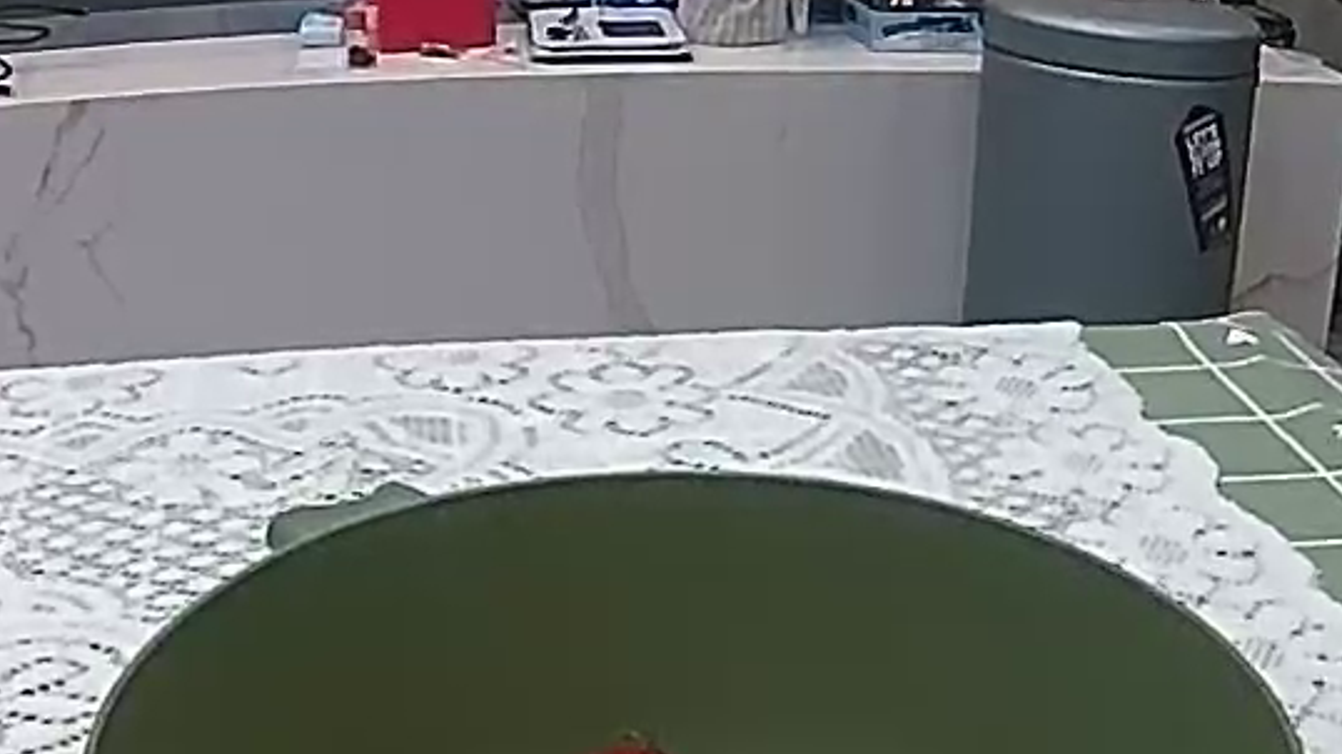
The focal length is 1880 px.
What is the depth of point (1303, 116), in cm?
177.9
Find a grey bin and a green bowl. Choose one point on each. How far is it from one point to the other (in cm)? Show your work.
Grey bin: at (1108, 96), depth ≈ 152.8 cm
Green bowl: at (430, 647), depth ≈ 37.8 cm
Offset across the image ≈ 60.1 cm
Depth offset = 152.8 - 37.8 = 115.0 cm
Total distance = √(offset across the image² + depth offset²) = √(60.1² + 115.0²) = 129.8 cm
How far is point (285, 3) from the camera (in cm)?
187.9
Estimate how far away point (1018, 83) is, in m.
1.580
